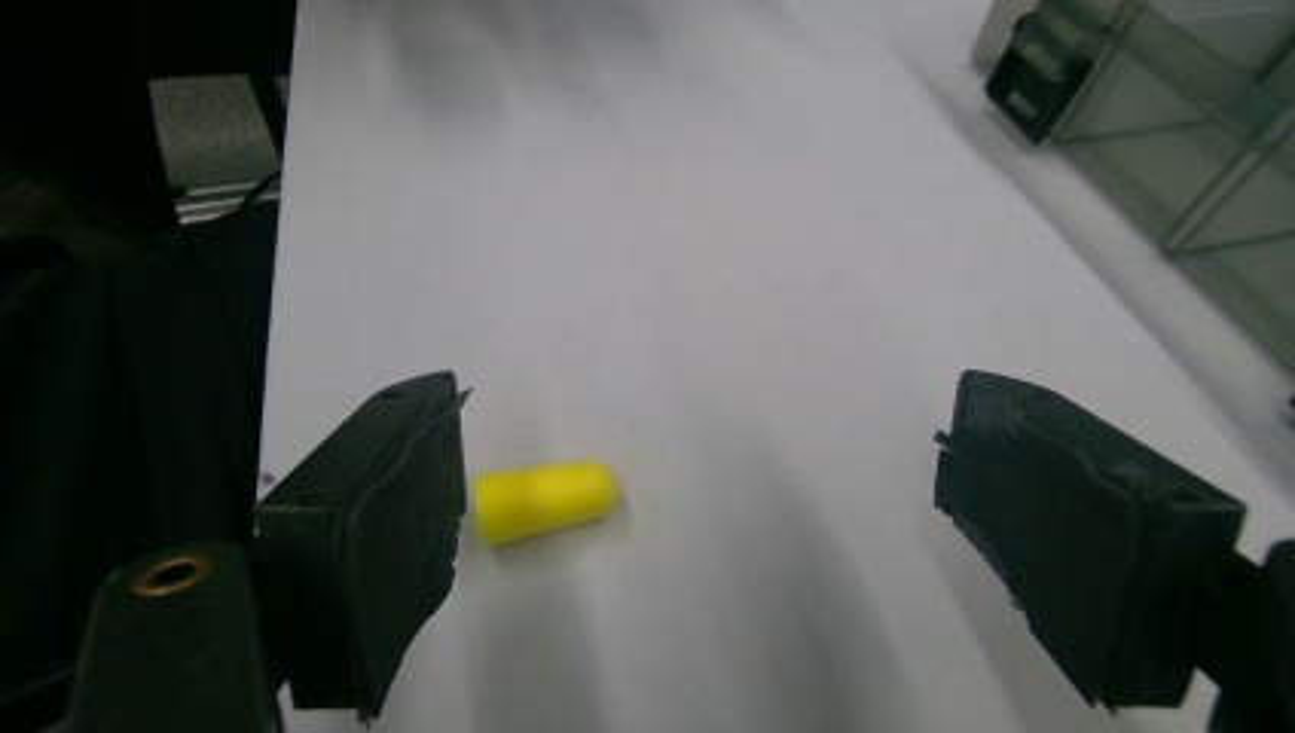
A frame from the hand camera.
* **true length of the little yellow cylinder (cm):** 2
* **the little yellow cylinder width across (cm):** 1
